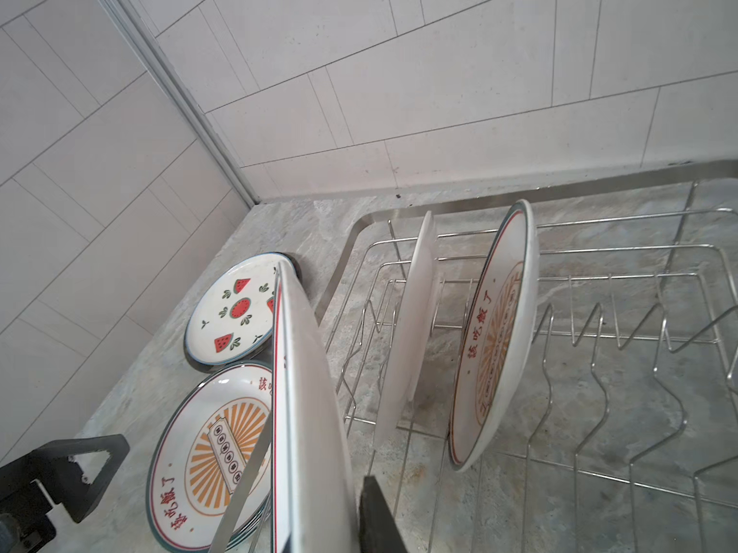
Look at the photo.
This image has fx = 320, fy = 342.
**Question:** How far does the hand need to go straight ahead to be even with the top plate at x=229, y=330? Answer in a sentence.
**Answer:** Counting only the direction the gripper points, the top plate at x=229, y=330 is ahead of the jaw tips by 38.4 centimetres.

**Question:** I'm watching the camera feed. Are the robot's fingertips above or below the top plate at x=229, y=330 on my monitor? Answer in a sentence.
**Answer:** The robot's fingertips appear below the top plate at x=229, y=330 in the image.

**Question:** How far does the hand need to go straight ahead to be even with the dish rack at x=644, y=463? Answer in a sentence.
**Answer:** Counting only the direction the gripper points, the dish rack at x=644, y=463 is ahead of the jaw tips by 10.1 centimetres.

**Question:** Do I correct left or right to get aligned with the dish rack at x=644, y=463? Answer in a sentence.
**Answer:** Measured against the claw, the dish rack at x=644, y=463 lies right.

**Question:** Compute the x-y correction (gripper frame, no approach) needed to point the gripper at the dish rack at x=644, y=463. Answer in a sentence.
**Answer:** In the end effector's frame, pointing the fingers straight at the dish rack at x=644, y=463 calls for a shift of 22.7 centimetres to the right and 11.0 centimetres down.

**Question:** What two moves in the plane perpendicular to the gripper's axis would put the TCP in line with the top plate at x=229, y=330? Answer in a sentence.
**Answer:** The in-plane displacement from the gripper axis to the top plate at x=229, y=330 amounts to 16.3 centimetres to the left and 16.7 centimetres down.

